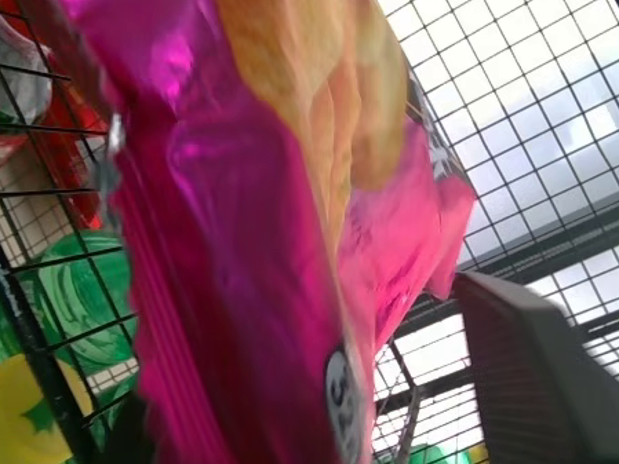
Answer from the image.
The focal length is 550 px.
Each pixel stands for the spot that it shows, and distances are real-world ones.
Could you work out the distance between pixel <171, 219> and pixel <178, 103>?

1.3 cm.

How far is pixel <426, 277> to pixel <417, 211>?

2.1 cm.

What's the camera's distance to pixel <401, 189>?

11.9 cm.

